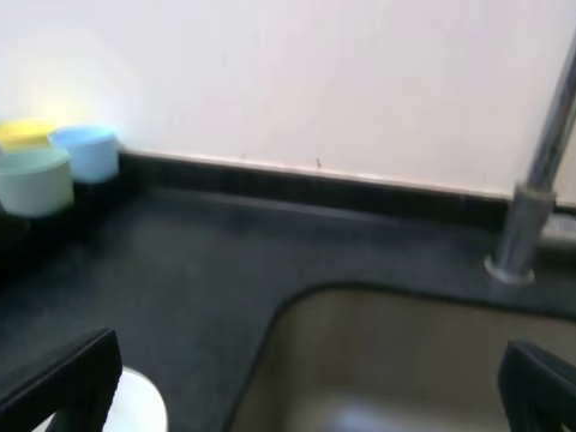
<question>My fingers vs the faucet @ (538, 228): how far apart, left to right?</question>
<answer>right by 7.8 inches</answer>
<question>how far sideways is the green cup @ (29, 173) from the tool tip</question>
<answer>left by 10.9 inches</answer>
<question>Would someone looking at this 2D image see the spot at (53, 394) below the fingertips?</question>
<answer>yes</answer>
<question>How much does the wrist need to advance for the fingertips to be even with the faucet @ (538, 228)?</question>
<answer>about 9.4 inches</answer>
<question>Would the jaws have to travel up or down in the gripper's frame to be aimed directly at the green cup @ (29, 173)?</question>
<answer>down</answer>
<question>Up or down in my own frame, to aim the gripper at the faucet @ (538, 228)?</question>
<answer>down</answer>
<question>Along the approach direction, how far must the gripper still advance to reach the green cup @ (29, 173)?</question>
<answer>about 10.7 inches</answer>
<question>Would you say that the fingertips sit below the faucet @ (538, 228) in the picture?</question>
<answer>yes</answer>
